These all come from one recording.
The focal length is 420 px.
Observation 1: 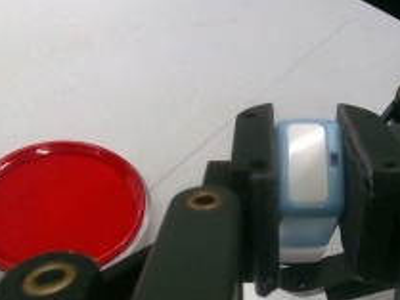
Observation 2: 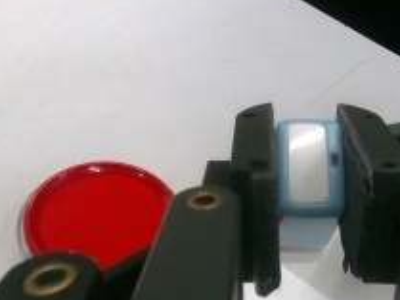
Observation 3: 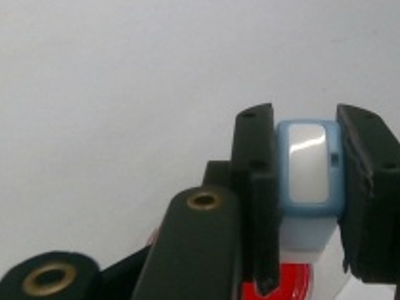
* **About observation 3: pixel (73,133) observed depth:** 25.2 cm.
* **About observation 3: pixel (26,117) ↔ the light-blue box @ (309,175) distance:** 20.5 cm.
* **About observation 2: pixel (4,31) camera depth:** 34.5 cm.
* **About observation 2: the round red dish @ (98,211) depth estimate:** 22.8 cm.
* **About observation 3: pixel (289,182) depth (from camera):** 9.7 cm.
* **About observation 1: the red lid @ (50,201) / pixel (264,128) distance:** 13.8 cm.
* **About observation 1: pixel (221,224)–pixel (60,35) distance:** 27.4 cm.
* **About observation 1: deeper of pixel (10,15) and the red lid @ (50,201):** Pixel (10,15).
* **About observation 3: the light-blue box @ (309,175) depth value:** 9.7 cm.
